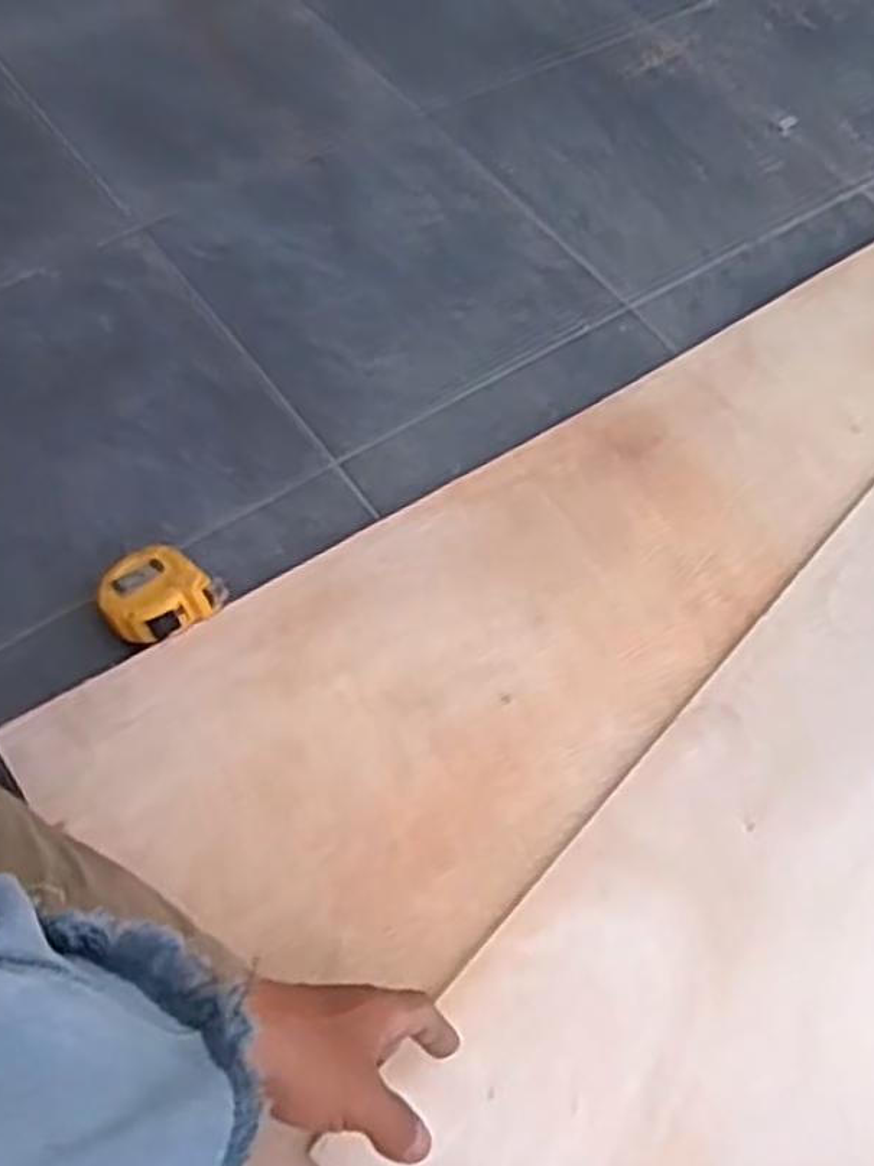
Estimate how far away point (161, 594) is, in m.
0.666
